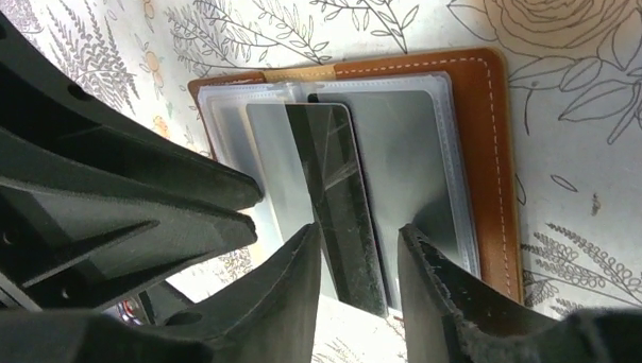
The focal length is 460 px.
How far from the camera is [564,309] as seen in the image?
5.09 inches

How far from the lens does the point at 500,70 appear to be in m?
0.114

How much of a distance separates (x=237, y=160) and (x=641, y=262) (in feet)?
0.511

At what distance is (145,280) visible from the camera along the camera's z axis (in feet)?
0.591

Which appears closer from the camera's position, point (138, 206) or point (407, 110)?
point (407, 110)

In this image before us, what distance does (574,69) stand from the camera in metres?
0.101

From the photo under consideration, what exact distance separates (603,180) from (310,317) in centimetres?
8.3

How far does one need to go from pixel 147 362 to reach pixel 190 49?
20.1 cm

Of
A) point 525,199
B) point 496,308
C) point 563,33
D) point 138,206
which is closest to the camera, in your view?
point 496,308

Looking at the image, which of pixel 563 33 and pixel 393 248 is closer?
pixel 563 33

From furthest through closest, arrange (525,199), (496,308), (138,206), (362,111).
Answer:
(138,206)
(362,111)
(525,199)
(496,308)

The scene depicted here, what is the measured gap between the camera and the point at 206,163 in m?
0.193

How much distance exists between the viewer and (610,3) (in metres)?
0.091

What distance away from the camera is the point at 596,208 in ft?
0.362

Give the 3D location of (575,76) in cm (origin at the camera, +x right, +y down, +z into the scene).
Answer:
(5.9, -2.4, 10.2)

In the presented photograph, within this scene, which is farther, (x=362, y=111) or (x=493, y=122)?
(x=362, y=111)

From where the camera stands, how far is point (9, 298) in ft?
0.550

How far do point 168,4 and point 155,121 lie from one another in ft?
0.281

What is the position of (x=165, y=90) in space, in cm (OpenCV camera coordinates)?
(-8.4, -5.0, 25.9)

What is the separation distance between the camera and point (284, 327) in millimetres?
87

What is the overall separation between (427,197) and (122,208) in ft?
0.342

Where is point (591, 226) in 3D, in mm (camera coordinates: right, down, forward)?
(70, 12, 113)

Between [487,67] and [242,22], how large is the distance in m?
0.106
